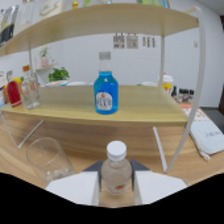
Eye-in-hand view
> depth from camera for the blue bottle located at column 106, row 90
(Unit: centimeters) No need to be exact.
Roughly 17 cm.
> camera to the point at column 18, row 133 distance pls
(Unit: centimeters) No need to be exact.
Roughly 36 cm.
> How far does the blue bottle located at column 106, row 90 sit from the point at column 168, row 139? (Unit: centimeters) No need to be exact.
Roughly 29 cm.
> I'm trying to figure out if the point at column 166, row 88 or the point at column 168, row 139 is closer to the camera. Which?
The point at column 168, row 139.
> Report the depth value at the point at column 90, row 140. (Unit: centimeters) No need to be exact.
Roughly 36 cm.
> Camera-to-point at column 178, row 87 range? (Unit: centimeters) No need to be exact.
Roughly 188 cm.
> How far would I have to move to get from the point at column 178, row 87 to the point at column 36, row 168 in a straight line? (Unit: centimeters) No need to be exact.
Roughly 228 cm.
